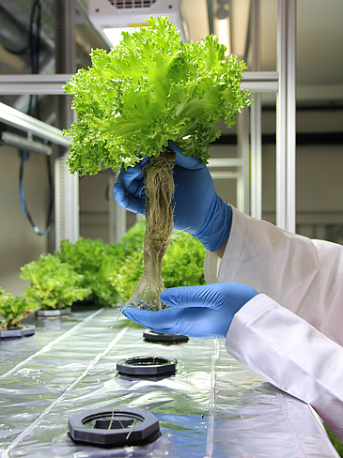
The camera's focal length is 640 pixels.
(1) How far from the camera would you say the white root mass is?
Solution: 1.027 m.
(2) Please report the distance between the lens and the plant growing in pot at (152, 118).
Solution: 0.904 m.
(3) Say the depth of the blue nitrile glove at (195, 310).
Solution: 0.985 m.
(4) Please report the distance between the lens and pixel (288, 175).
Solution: 1.425 m.
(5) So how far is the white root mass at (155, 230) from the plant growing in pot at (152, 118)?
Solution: 0.200 m.
